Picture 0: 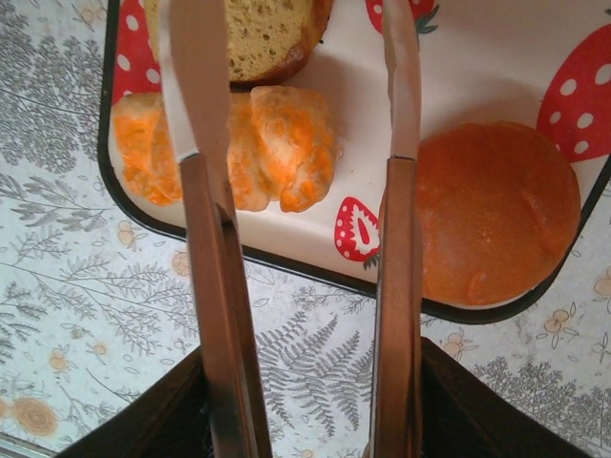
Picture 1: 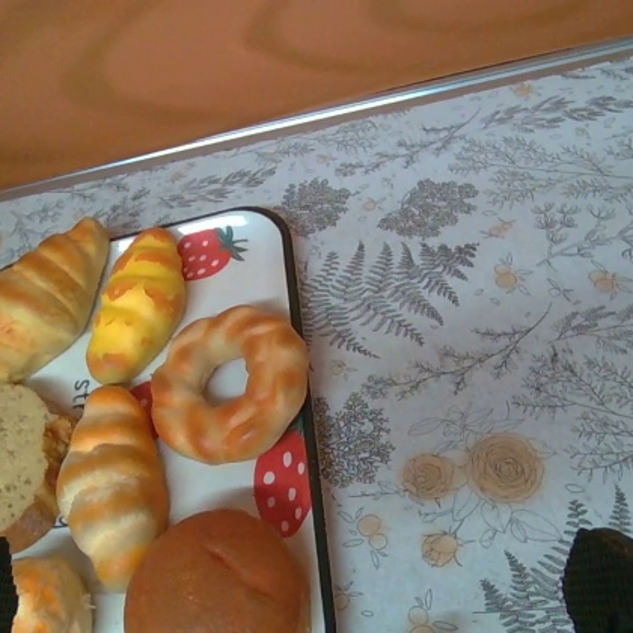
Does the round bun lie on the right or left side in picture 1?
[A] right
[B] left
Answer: B
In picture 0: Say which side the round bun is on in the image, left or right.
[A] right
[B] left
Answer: A
